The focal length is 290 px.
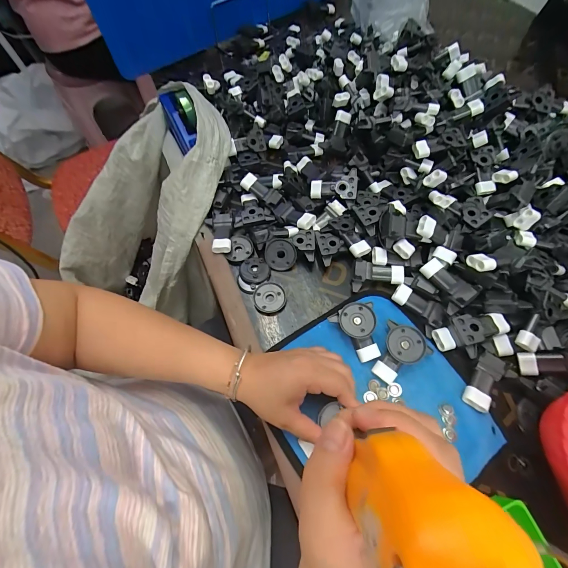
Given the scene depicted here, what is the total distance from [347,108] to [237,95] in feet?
0.649

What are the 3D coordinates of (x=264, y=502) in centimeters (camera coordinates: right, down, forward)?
(-2.4, 26.5, 35.6)

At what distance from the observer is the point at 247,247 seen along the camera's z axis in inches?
16.47

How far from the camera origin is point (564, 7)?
609 millimetres

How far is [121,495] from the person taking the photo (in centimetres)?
20.1

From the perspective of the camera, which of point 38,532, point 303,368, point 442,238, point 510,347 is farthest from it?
point 442,238

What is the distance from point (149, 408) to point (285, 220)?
0.954ft

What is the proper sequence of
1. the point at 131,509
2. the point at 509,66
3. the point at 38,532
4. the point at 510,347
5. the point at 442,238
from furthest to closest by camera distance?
the point at 509,66
the point at 442,238
the point at 510,347
the point at 131,509
the point at 38,532

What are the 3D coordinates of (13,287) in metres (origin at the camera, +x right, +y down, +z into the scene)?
(-0.221, 0.003, 0.239)

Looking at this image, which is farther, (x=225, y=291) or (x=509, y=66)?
(x=509, y=66)

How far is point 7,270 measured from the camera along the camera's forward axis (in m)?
0.246

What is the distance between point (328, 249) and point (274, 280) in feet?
0.273

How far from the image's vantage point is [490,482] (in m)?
0.291

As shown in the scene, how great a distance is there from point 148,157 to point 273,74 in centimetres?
26.6

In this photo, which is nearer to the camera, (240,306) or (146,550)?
(146,550)

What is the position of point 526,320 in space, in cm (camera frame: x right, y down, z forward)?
(27.1, 4.1, 32.7)

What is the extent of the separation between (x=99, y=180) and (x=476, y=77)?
0.666 m

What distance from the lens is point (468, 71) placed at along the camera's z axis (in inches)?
17.69

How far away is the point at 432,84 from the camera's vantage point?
0.449 m

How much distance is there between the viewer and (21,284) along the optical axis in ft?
0.810

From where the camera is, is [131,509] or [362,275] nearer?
[131,509]

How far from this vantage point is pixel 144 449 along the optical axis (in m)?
0.253

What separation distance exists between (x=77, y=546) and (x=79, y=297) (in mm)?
213
